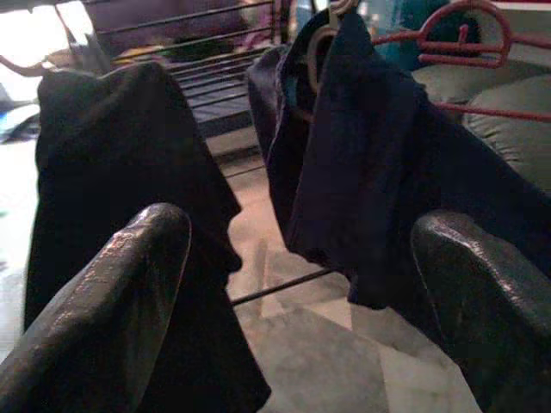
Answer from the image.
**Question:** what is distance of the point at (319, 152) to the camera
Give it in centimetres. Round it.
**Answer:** 31 cm

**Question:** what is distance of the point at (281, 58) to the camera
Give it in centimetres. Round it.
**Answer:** 36 cm

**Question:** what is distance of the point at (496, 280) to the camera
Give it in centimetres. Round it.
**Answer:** 7 cm

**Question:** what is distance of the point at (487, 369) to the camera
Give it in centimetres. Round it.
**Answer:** 7 cm

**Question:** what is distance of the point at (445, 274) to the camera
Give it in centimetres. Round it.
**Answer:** 8 cm

